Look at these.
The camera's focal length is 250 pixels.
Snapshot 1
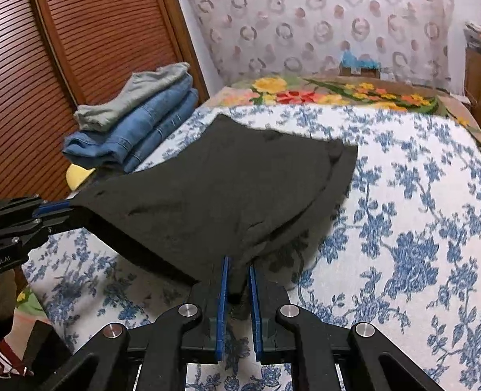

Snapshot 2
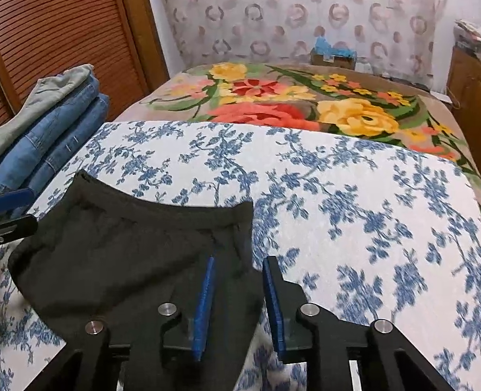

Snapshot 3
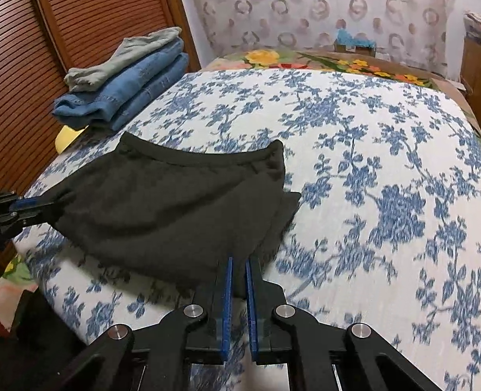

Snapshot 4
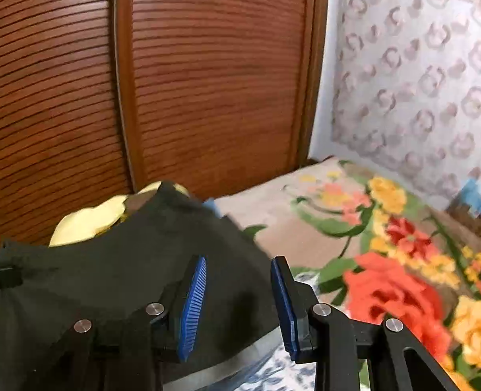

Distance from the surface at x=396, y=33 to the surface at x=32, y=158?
1.884 m.

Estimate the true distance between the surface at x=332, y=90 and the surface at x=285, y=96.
0.826 m.

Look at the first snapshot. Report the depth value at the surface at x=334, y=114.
0.367 m.

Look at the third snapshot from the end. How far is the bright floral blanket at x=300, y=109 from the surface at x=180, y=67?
1.629 m.

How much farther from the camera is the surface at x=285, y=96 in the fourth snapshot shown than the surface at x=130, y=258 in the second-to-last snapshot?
0.861 m.

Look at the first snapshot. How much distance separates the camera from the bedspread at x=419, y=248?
0.170 m.

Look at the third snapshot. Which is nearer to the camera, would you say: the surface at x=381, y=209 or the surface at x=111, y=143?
The surface at x=381, y=209.

